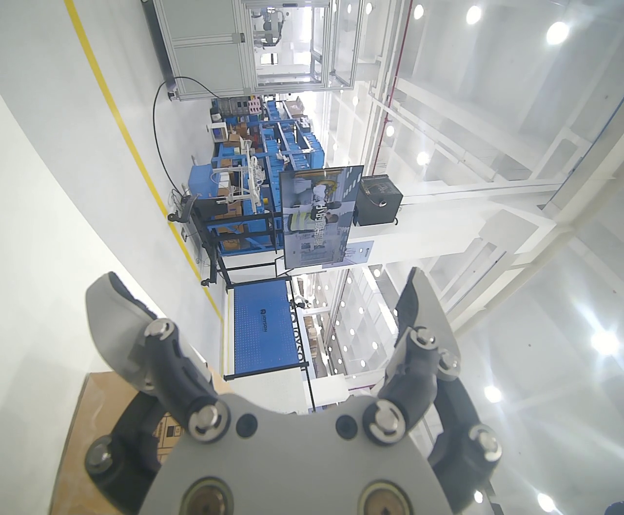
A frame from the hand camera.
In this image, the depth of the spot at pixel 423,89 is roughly 4.5 meters.
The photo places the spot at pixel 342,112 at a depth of 5.8 meters.
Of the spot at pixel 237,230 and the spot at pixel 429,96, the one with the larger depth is the spot at pixel 429,96.
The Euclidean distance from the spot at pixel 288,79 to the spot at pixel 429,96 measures 3.4 meters.
